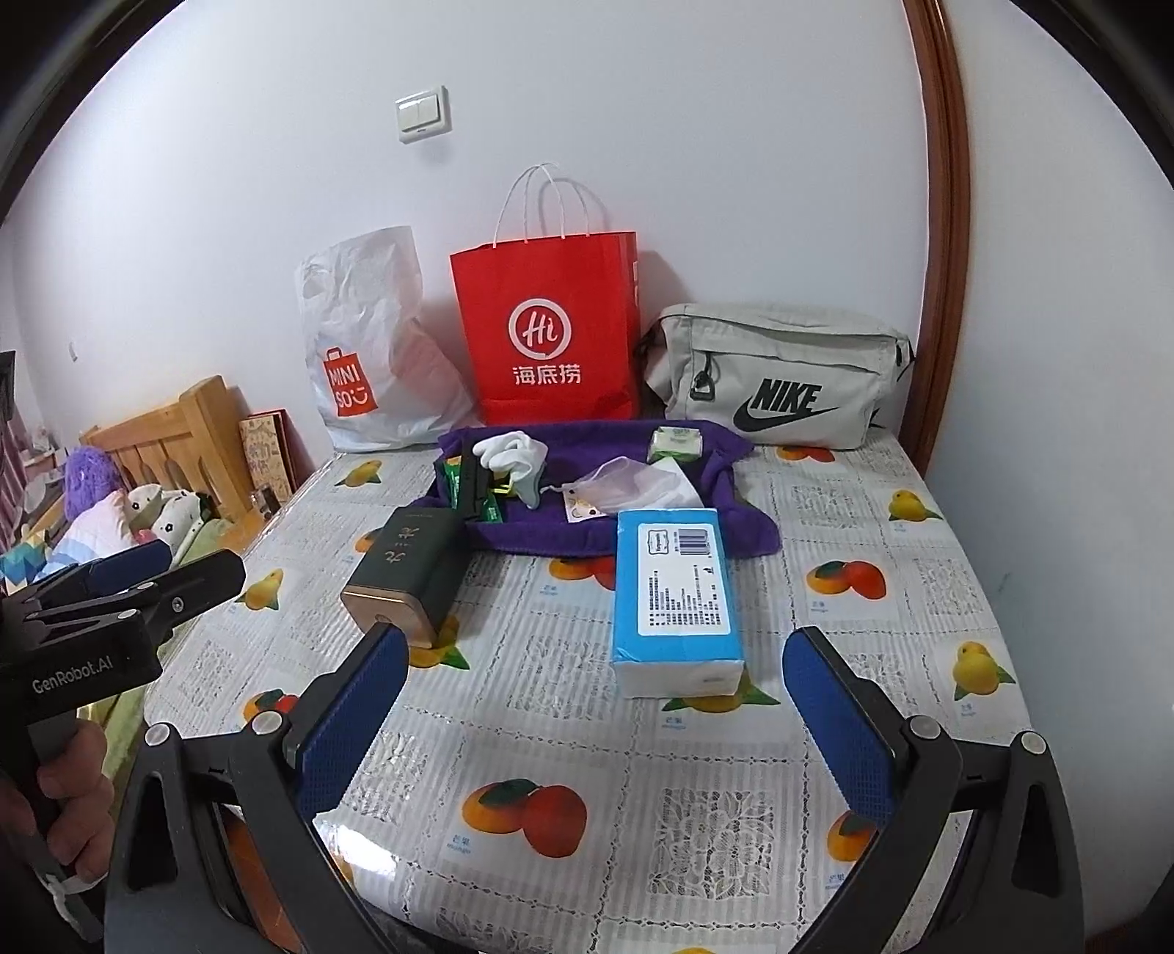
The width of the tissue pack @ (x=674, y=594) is 9cm.
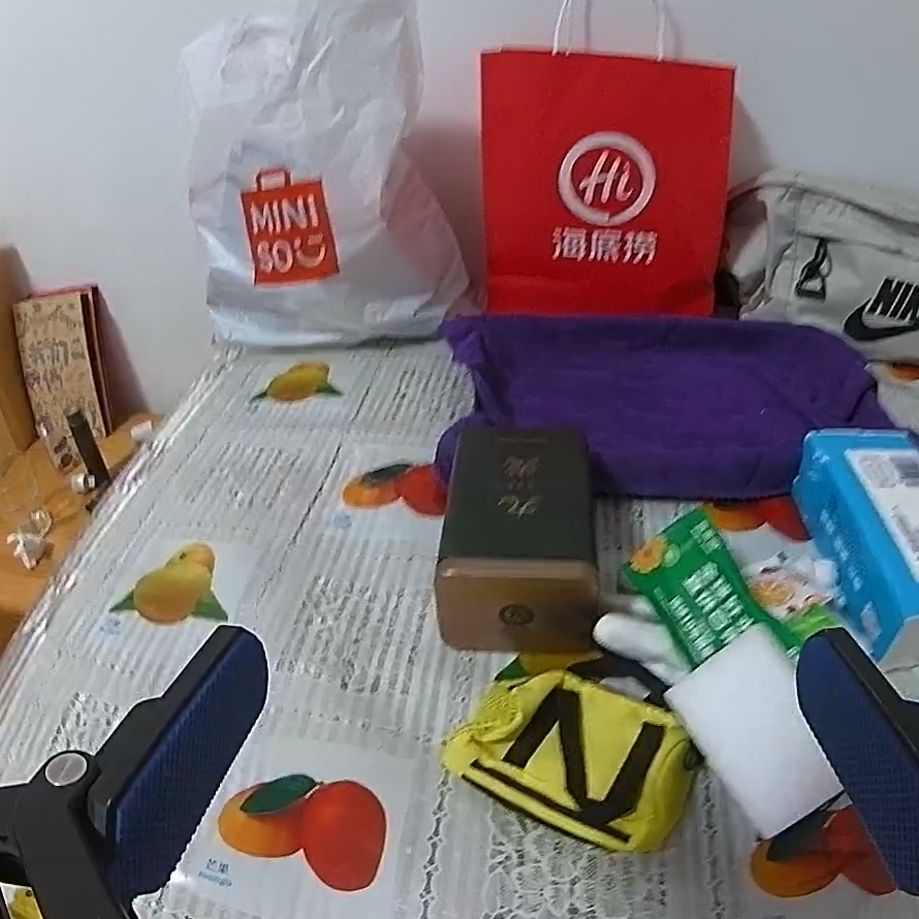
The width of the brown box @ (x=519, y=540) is 8cm.
